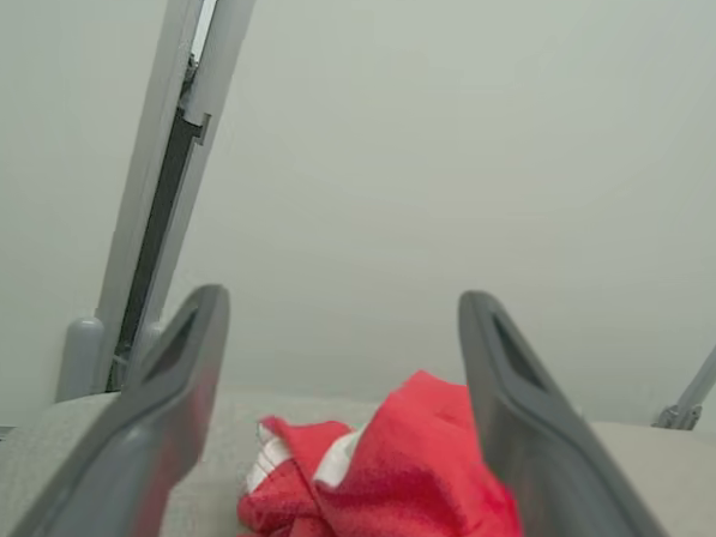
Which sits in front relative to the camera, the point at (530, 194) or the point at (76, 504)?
point at (76, 504)
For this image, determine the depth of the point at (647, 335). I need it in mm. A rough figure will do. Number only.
1076
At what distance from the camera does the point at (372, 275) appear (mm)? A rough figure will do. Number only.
787
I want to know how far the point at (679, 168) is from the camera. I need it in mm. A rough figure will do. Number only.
902
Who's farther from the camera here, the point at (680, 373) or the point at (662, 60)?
point at (680, 373)
